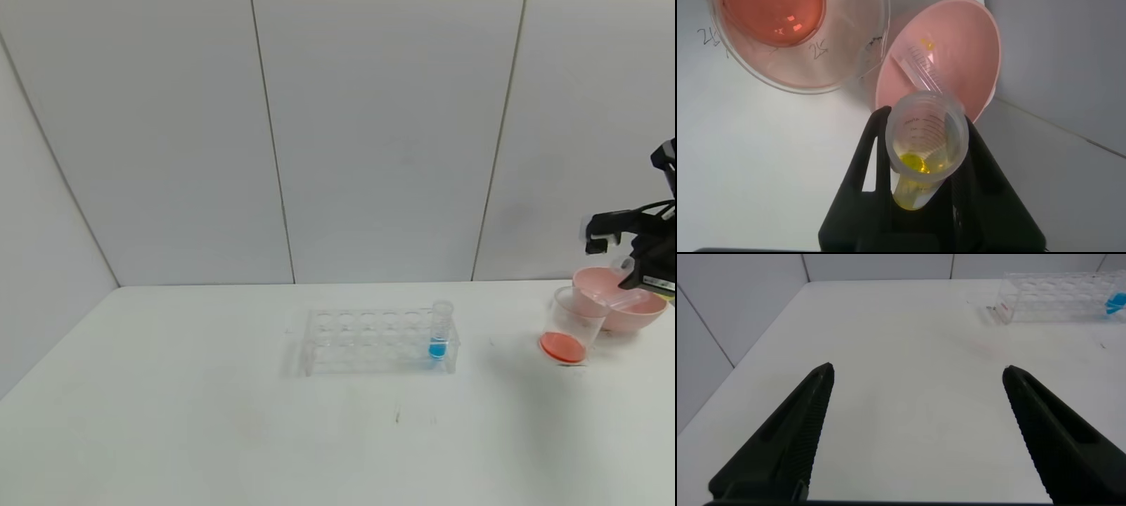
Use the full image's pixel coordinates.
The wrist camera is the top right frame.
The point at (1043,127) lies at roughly 38 cm from the camera.
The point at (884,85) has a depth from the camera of 26 cm.
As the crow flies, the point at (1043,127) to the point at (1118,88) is 14 cm.
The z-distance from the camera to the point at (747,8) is 17 cm.
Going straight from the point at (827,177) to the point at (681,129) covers 15 cm.
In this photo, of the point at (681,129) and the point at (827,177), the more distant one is the point at (827,177).
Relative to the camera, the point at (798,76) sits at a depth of 22 cm.
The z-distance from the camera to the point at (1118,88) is 25 cm.
